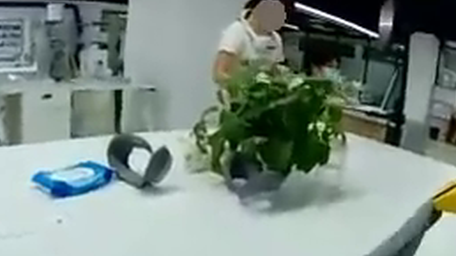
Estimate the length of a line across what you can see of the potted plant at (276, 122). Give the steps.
Real span ≈ 36.8 cm
Endpoints: (204, 118), (342, 126)
Apparent span = √((342 − 204)² + (126 − 118)²) = 138 px
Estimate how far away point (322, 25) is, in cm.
524.8
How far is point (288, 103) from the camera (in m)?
0.830
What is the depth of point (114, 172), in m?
0.908
